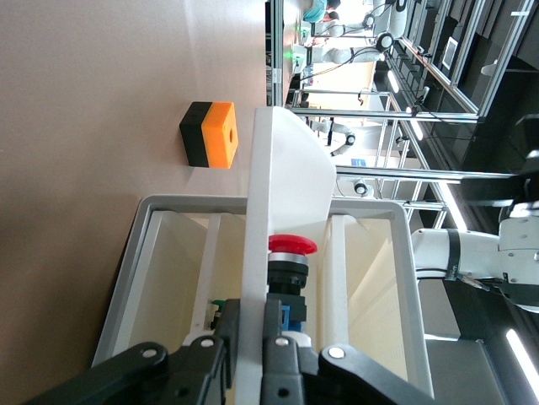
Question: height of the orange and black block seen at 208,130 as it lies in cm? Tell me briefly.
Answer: It's 6.3cm tall.

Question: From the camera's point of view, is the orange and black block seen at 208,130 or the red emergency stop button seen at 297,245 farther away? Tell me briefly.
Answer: My answer is the orange and black block.

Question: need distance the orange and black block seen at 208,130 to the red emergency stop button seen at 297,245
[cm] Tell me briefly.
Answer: Estimated: 30.0cm.

